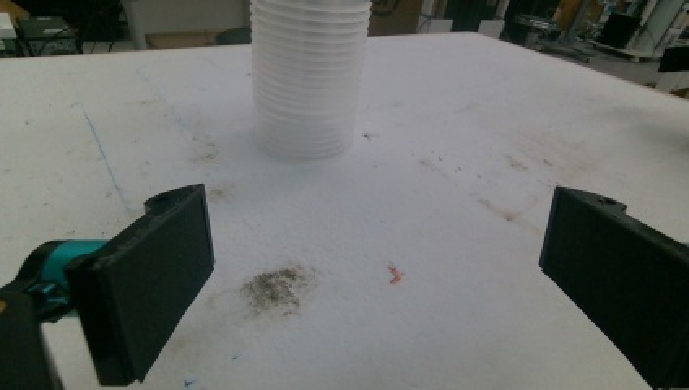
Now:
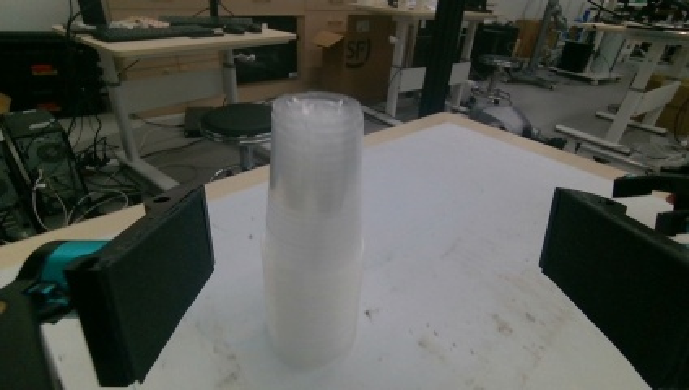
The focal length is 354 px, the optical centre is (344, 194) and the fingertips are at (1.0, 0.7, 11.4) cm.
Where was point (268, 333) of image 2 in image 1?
[254, 135]
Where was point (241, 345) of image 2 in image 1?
[223, 138]
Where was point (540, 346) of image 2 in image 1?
[556, 182]
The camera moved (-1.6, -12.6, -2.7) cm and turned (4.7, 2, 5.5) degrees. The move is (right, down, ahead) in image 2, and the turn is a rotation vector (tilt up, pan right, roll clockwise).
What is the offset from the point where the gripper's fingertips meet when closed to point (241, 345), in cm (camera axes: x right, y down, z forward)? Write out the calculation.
Same point in image 1: (223, 138)
Lens distortion: small
With the camera's turn undone = (223, 138) rotated by (-4.7, -2, -5.5) degrees = (207, 179)
Disparity in y = 179 − 345 = -166 px
Pixels from centre = 179 − 194 = -15 px
Depth = (focal length × move down − pixels from centre × move ahead) ÷ disparity = (354 × (-12.6) − (-15) × (-2.7)) ÷ (-166) = (-4460.4 − 40.5) ÷ (-166) = -4500.9 ÷ (-166) = 27.1 cm
Right of the camera = (x − centre x) × depth ÷ focal length = (241 − 344) × 27.1 ÷ 354 = -7.9 cm
Down from the camera = (y − centre y) × depth ÷ focal length = (345 − 194) × 27.1 ÷ 354 = 11.6 cm
From the fingertips = (right, down, depth) − fingertips = (-7.9, 11.6, 27.1) − (1.0, 0.7, 11.4) = (-8.9, 10.9, 15.7) cm
If I closed now, would that point be between the fingertips? no
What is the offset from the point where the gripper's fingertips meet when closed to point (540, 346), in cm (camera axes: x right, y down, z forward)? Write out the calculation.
Same point in image 1: (556, 182)
Lens distortion: small
With the camera's turn undone = (556, 182) rotated by (-4.7, -2, -5.5) degrees = (539, 192)
Disparity in y = 192 − 346 = -154 px
Pixels from centre = 192 − 194 = -2 px
Depth = (focal length × move down − pixels from centre × move ahead) ÷ disparity = (354 × (-12.6) − (-2) × (-2.7)) ÷ (-154) = (-4460.4 − 5.4) ÷ (-154) = -4465.8 ÷ (-154) = 29.0 cm
Right of the camera ≈ 16.2 cm
Down from the camera ≈ 12.6 cm
From the fingertips = (right, down, depth) − fingertips = (16.2, 12.6, 29.0) − (1.0, 0.7, 11.4) = (15.2, 11.9, 17.6) cm
If I closed now, would that point be between the fingertips? no
